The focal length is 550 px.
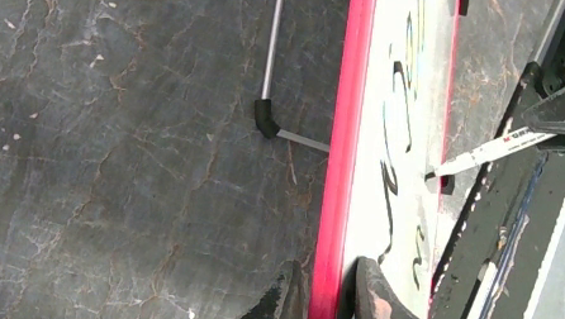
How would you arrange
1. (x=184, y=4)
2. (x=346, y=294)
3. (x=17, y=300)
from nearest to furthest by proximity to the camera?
(x=346, y=294)
(x=17, y=300)
(x=184, y=4)

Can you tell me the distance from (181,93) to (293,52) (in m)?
0.09

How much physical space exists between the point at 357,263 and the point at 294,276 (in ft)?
0.06

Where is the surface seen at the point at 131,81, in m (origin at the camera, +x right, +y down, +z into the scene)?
(-0.083, -0.043, 0.317)

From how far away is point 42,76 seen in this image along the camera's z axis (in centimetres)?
29.3

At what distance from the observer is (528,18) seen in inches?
21.46

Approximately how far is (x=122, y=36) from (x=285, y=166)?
0.12 metres

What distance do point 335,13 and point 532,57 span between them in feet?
0.83

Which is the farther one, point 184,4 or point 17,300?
point 184,4

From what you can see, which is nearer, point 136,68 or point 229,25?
point 136,68

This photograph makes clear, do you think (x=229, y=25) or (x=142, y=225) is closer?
(x=142, y=225)

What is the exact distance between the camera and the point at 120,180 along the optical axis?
0.31m

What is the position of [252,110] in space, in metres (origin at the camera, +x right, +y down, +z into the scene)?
(-0.018, -0.030, 0.357)

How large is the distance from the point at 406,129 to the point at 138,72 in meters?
0.17

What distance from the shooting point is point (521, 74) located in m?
0.53

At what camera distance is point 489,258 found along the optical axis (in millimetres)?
467

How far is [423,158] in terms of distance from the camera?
0.855 feet

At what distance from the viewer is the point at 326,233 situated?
0.12 m

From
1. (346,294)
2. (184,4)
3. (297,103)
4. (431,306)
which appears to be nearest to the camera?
(346,294)

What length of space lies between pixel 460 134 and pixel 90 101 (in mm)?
303

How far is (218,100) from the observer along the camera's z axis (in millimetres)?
344

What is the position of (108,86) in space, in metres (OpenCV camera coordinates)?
(-0.093, -0.039, 0.310)

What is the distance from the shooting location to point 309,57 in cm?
38.7
